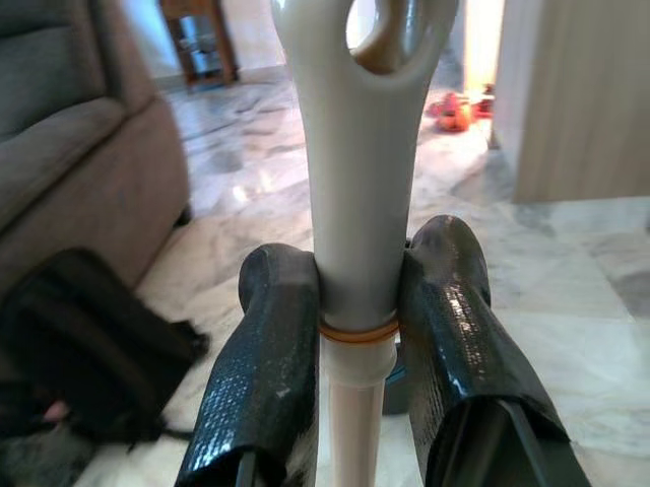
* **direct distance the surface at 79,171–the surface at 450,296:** 108 cm
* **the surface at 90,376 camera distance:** 83 cm
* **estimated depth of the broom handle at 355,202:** 8 cm
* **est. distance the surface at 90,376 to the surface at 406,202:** 94 cm
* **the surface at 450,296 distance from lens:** 7 cm
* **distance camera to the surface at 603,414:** 81 cm
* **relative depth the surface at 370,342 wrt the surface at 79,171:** -86 cm
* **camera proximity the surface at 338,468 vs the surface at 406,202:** The surface at 406,202
